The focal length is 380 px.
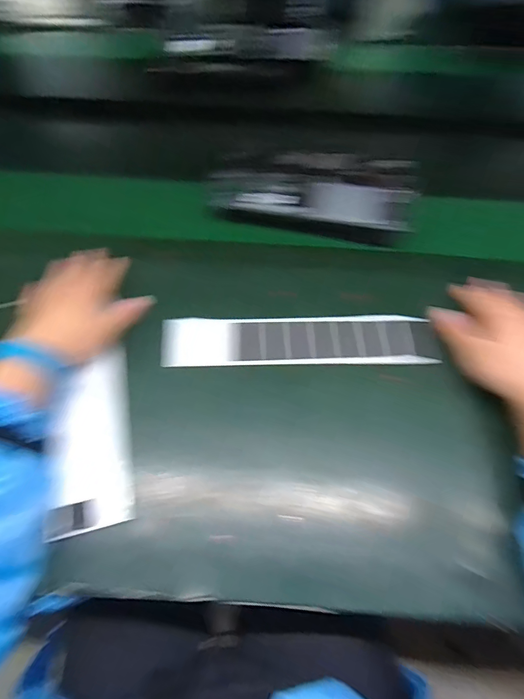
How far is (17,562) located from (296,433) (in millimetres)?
263

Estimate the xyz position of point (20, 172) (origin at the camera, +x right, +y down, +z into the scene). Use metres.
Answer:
(-0.450, -0.328, 0.717)

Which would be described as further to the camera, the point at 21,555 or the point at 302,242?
the point at 302,242

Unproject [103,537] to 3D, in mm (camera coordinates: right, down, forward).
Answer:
(-134, 160, 315)

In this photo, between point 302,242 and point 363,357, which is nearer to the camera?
point 363,357

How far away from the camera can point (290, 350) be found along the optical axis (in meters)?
0.418

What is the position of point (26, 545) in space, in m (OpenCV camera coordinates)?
(-0.189, 0.158, 0.296)

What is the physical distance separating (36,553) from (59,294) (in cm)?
25.4

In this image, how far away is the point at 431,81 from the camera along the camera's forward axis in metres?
1.148

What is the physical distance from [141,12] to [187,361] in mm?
973

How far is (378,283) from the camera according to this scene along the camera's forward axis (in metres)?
0.493

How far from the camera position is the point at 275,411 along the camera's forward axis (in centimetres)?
39.7

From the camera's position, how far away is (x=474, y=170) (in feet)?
2.612

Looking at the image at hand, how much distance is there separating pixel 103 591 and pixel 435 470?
308 mm

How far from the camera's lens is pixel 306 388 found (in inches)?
15.91

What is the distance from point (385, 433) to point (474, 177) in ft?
2.204

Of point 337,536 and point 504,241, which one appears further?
point 504,241

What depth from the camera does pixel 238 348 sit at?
0.417 m

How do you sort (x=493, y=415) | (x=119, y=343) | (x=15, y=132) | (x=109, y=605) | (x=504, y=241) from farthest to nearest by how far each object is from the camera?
(x=15, y=132)
(x=504, y=241)
(x=109, y=605)
(x=119, y=343)
(x=493, y=415)

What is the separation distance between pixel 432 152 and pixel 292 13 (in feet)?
1.482

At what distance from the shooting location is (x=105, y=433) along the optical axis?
1.164ft

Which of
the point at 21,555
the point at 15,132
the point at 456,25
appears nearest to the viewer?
the point at 21,555

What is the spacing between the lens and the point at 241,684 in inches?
15.20
